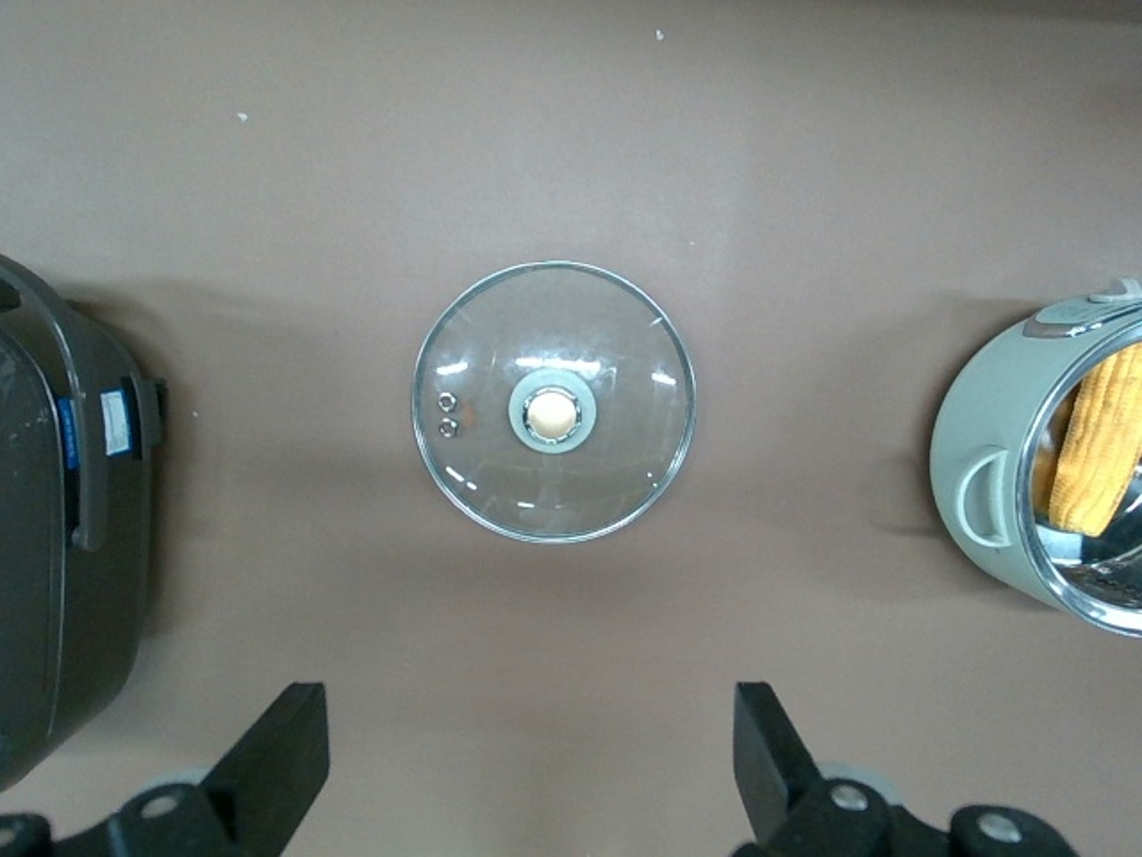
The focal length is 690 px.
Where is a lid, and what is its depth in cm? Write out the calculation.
Location: (554, 388)
Endpoints: (413, 402), (695, 402)
Size in the image = 695 - 413 = 282 px
True size: about 24.1 cm
Distance = focal length * true size / size in the image = 690 * 24.1 / 282 = 59.0 cm
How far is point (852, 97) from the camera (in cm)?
56.2
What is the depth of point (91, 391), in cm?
45.7
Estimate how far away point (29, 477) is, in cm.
43.7
